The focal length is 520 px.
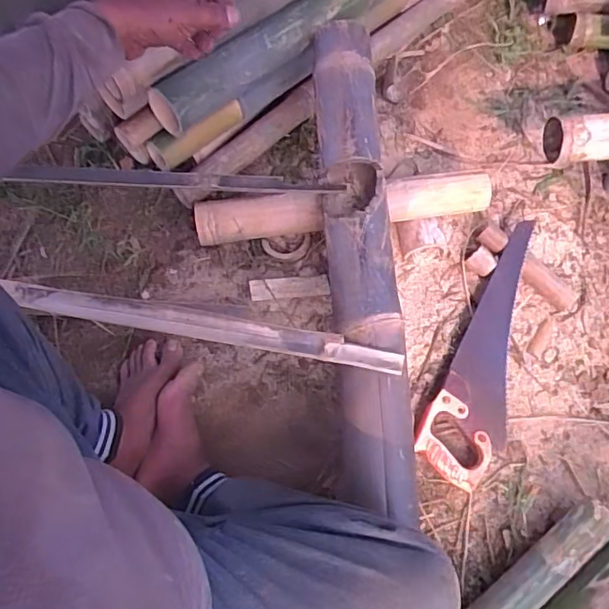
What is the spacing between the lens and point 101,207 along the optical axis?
0.919 m

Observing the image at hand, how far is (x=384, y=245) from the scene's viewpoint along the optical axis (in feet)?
2.494

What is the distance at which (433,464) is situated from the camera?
0.789 meters

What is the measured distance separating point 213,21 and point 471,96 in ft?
2.556

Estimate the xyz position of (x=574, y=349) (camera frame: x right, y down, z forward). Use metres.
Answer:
(0.462, 0.077, 0.897)

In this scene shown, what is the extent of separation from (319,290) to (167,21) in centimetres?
48.9

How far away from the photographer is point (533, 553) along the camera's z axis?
2.332ft

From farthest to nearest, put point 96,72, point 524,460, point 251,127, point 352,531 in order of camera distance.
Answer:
point 251,127, point 524,460, point 352,531, point 96,72

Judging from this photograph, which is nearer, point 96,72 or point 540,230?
point 96,72

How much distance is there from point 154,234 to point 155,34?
450 millimetres

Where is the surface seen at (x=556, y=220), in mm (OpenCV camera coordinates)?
(482, -160, 1002)

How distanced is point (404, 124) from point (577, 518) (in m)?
0.767

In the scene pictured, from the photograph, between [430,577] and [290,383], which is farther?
[290,383]

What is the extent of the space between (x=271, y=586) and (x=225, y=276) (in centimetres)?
51.2

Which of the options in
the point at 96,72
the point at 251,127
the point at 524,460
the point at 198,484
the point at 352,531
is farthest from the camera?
the point at 251,127

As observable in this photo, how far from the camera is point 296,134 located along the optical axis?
1.007 metres

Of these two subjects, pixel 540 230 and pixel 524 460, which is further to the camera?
pixel 540 230

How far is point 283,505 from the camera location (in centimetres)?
62.8

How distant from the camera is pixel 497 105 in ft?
3.658

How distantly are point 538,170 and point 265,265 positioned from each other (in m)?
0.589

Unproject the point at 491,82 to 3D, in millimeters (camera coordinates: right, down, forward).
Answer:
(414, -493, 1163)

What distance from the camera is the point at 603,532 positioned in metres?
0.720

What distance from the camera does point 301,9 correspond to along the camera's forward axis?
0.858 m
